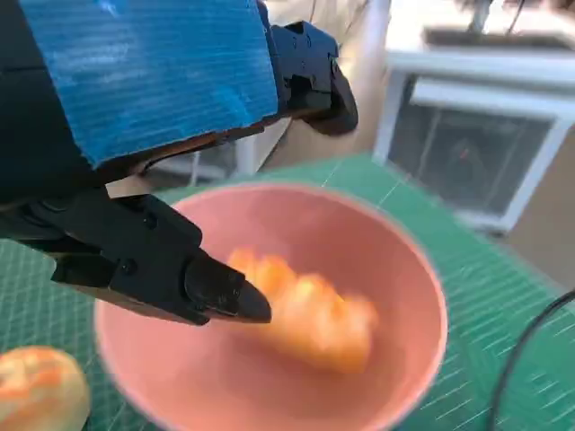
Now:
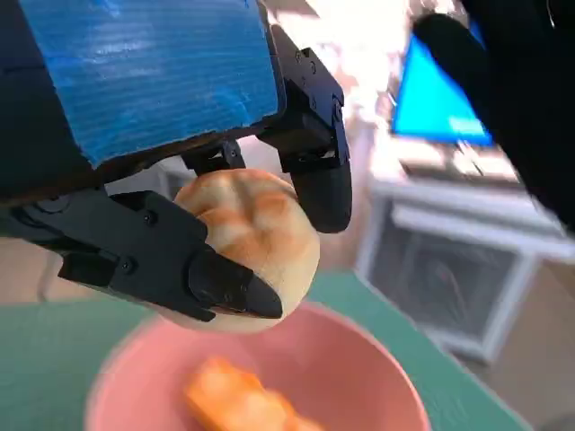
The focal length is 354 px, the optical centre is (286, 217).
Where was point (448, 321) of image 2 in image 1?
[470, 199]
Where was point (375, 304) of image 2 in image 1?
[396, 186]
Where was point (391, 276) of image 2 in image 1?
[411, 159]
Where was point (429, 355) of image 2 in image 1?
[451, 229]
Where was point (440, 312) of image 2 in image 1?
[462, 190]
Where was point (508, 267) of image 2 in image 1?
[536, 136]
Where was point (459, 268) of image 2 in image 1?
[483, 143]
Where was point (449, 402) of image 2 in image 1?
[470, 270]
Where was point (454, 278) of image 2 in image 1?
[477, 155]
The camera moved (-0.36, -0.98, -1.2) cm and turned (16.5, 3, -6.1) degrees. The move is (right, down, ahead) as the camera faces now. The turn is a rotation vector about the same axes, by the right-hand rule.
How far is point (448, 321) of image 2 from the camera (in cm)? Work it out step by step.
Same point in image 1: (470, 199)
Lens distortion: small
Corrected for the turn = (470, 199) rotated by (-16.5, -3, 6.1) degrees = (448, 321)
Disparity in x = 448 - 448 = 0 px, too small to triangulate
Depth: about 123.9 cm
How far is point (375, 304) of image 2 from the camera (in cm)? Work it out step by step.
Same point in image 1: (396, 186)
Lens distortion: small
Corrected for the turn = (396, 186) rotated by (-16.5, -3, 6.1) degrees = (375, 300)
Disparity in y = 300 - 304 = -4 px, too small to triangulate
Depth: about 48.2 cm
